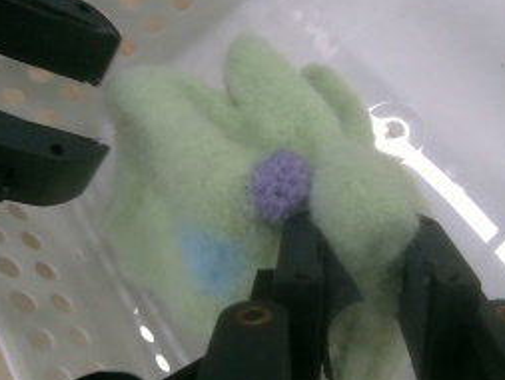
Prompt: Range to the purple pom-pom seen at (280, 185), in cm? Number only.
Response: 8.9

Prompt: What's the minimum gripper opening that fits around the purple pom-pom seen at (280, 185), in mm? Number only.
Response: 14

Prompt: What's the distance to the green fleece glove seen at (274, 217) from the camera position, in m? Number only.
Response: 0.090

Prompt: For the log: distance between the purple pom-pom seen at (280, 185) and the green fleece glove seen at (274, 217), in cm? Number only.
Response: 0.7

